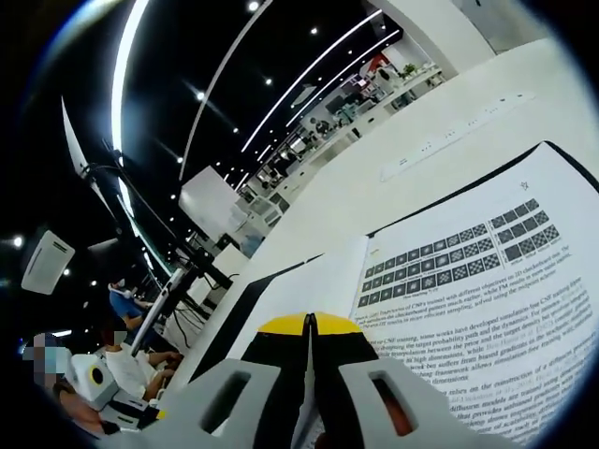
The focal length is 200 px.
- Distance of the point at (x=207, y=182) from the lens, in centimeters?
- Estimated at 431 cm.
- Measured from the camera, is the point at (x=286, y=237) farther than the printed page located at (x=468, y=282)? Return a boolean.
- True
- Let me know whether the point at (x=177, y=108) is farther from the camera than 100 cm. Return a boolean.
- True
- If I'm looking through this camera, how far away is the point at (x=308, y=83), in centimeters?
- Depth: 498 cm.
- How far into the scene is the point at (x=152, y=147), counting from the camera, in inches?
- About 99 in from the camera.
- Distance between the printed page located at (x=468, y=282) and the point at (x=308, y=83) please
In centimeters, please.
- Straight line: 670 cm.
